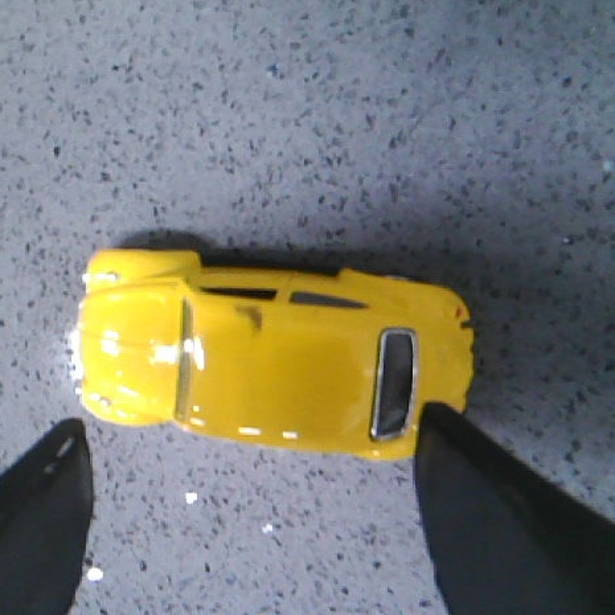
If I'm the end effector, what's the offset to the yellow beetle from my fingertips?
right: 0.8 centimeters, up: 0.1 centimeters and forward: 3.8 centimeters
